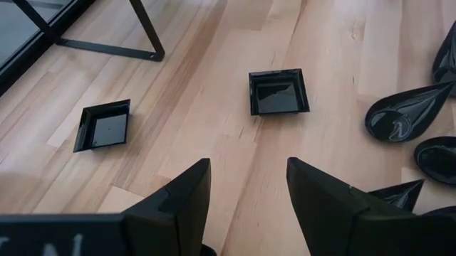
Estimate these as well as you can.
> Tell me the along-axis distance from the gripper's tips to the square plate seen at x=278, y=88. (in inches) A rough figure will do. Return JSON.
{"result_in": 7}
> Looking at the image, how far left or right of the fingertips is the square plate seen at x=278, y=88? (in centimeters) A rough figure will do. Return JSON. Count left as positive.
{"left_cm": -5}
